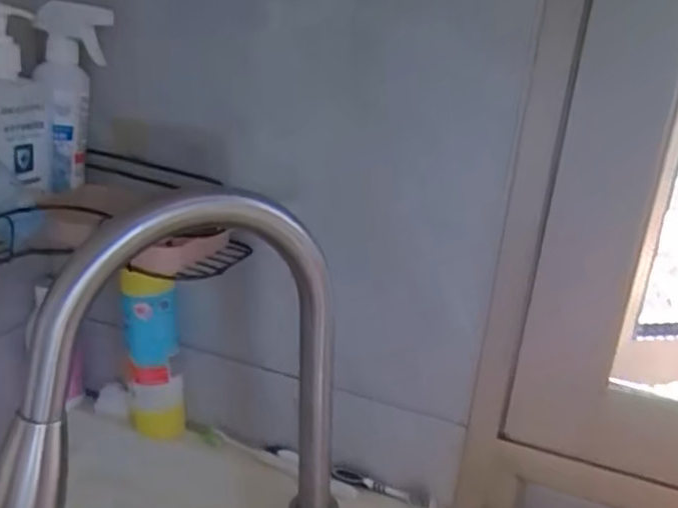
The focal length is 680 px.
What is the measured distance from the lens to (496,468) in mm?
665

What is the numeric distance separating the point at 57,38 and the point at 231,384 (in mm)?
404

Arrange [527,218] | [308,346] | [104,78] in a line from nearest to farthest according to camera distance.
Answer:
[308,346]
[527,218]
[104,78]

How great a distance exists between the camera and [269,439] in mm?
757

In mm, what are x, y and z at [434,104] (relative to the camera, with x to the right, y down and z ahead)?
(110, -173, 790)

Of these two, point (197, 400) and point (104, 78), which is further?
point (197, 400)

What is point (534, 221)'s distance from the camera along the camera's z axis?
60.2cm

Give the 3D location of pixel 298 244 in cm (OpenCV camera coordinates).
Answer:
(-2.9, -0.7, 48.7)

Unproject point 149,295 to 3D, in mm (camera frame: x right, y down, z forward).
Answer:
(-193, 42, 679)

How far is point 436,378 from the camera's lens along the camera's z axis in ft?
2.178

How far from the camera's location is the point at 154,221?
1.359 feet

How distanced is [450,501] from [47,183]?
51.3cm

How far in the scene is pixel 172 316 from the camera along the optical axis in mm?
712

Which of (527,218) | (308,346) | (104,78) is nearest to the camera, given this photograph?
(308,346)

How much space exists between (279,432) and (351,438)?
0.315 feet

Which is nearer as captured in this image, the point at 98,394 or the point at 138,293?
the point at 138,293

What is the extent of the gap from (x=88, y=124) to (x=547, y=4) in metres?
0.450

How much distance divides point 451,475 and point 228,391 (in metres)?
0.255

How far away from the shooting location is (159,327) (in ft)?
2.347

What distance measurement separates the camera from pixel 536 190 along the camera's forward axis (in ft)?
1.954

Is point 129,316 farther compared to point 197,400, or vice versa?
point 197,400

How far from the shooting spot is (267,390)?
2.433 feet

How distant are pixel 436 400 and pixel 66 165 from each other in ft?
1.430
